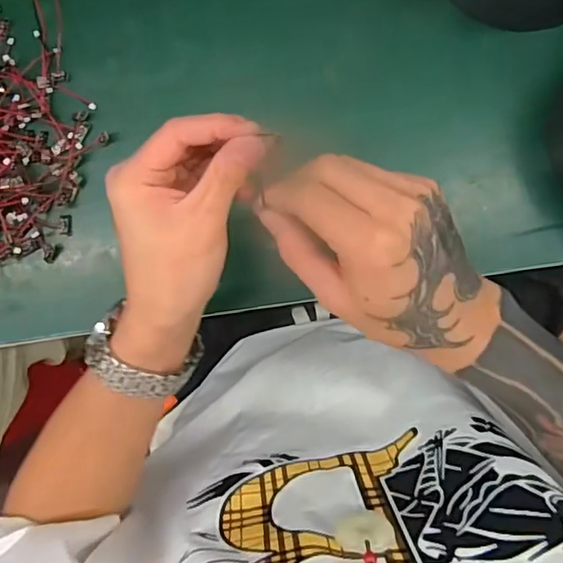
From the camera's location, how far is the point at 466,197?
1.339 ft

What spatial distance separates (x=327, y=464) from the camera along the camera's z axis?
0.367 metres

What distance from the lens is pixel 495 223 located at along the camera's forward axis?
410mm

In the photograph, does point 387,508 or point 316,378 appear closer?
point 387,508

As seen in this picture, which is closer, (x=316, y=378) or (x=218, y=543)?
(x=218, y=543)

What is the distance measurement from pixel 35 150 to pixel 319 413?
0.299 m

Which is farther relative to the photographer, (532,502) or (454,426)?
(454,426)

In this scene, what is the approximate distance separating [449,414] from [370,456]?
5.6 centimetres

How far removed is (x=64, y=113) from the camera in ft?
1.334

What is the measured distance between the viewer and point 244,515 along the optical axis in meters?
0.335

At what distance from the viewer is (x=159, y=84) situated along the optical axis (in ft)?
1.337

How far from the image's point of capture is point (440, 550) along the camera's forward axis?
0.949ft

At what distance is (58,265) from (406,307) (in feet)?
0.922

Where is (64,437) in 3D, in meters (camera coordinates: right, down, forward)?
(-0.136, 0.094, 0.344)

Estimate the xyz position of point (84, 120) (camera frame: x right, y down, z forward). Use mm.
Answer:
(-158, -130, 407)

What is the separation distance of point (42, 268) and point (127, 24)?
206 millimetres

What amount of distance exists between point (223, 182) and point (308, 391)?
245 mm

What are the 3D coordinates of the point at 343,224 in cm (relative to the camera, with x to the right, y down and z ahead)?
(2.7, -2.7, 24.4)

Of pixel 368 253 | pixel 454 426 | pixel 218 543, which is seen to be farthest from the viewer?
pixel 454 426

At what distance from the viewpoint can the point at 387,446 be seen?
0.374 meters

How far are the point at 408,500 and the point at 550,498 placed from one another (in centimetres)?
7.2

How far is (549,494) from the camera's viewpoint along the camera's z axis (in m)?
0.290

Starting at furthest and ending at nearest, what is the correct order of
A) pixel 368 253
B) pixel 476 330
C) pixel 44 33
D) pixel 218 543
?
pixel 44 33 > pixel 218 543 > pixel 476 330 > pixel 368 253
